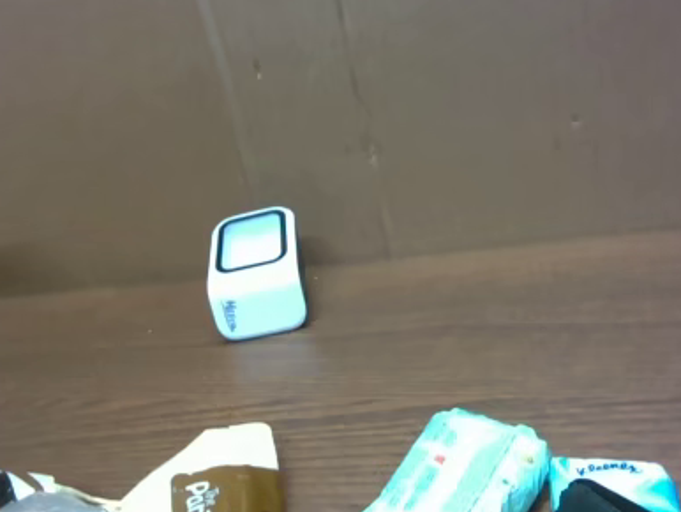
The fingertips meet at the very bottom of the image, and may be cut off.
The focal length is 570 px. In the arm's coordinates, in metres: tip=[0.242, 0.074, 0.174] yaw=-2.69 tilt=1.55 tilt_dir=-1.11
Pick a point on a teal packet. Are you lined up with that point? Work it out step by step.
Teal packet: pixel (637, 481)
Spot straight below the gripper: below the picture
Gap right in the picture ~ 0.127 m
Gap up in the picture ~ 0.127 m
Picture right, in the arm's axes = (cos(yaw), sin(yaw)) = (cos(-2.69), sin(-2.69)) = (-0.900, -0.436)
Picture up, in the arm's axes = (-sin(yaw), cos(yaw)) = (0.436, -0.900)
Move = gap right * picture right + gap up * picture up = 0.127 * (-0.900, -0.436) + 0.127 * (0.436, -0.900) = (-0.059, -0.170) m
New position = tip + move = (0.242, 0.074) + (-0.059, -0.170) = (0.183, -0.096) m
Distance to move = sqrt((-0.059)**2 + (-0.170)**2) = 0.180 m
Lined up (within 0.02 m)? 0.180 >= 0.02, so no
